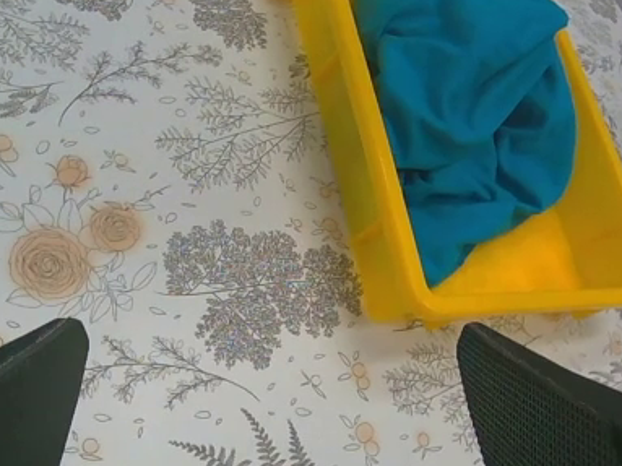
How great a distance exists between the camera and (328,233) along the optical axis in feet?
1.360

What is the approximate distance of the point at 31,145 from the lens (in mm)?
336

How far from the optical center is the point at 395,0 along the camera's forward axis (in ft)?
1.511

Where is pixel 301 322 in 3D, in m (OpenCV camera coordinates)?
(-0.006, 0.053, 0.376)

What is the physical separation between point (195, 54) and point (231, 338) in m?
0.193

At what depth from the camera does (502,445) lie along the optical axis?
0.121 metres

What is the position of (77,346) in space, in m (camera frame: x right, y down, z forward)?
(-0.054, 0.026, 0.143)

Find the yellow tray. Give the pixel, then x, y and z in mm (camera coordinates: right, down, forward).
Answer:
(367, 203), at (35, -18, 398)

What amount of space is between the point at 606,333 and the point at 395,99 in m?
0.271

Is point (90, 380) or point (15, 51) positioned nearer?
point (90, 380)

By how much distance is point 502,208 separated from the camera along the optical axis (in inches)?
18.08

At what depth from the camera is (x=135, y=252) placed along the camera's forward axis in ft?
1.118

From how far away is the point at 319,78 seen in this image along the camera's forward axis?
1.476 ft

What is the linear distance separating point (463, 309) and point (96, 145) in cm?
22.5

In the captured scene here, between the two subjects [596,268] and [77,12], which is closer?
[77,12]

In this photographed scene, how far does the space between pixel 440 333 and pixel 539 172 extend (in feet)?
0.531

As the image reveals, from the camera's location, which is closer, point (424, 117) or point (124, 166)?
point (124, 166)

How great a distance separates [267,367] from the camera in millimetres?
352
